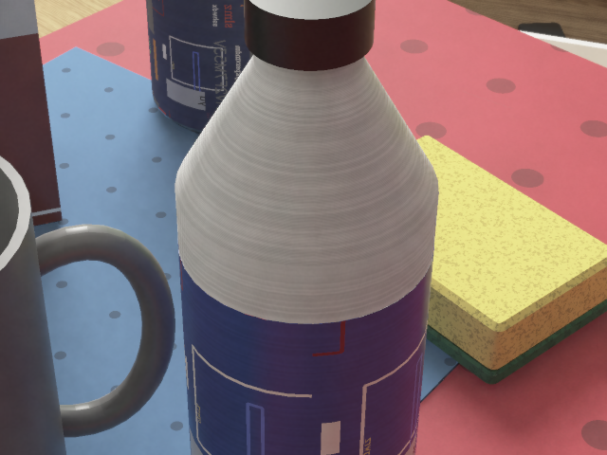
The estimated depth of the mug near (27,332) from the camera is 34.4 cm.
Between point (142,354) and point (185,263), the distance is 6.9 cm.
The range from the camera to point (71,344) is 46.7 cm.
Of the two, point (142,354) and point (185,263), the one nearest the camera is point (185,263).
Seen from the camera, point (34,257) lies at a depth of 34.6 cm.
